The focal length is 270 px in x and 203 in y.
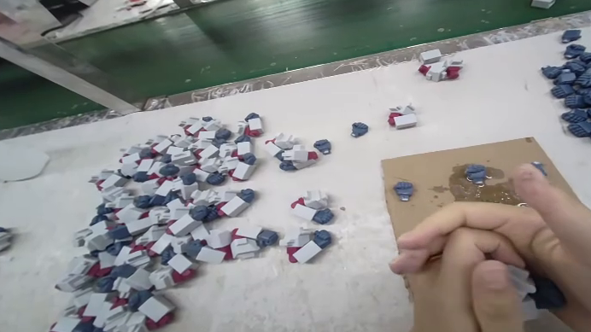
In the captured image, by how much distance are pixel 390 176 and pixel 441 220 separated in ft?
0.465

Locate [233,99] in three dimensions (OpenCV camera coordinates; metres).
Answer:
(-0.090, -0.135, 0.426)

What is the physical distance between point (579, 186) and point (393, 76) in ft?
0.841

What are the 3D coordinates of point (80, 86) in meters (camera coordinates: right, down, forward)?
(-0.293, -0.152, 0.431)

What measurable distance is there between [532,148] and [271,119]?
1.016ft

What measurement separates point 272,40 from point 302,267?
2.015ft

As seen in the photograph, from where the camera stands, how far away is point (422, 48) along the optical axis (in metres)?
0.333

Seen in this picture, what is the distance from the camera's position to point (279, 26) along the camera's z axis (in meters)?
0.591

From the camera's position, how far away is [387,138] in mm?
295

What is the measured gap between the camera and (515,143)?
233 mm

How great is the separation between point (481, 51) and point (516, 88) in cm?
8.9

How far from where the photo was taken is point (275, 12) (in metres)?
0.586

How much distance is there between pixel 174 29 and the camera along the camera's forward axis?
69.7cm

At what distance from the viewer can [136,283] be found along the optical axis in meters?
0.312

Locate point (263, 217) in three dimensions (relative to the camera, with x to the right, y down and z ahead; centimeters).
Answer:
(-3.0, 7.3, 31.4)

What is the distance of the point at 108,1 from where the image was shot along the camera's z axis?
0.906 meters

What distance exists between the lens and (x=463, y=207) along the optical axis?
13.2cm
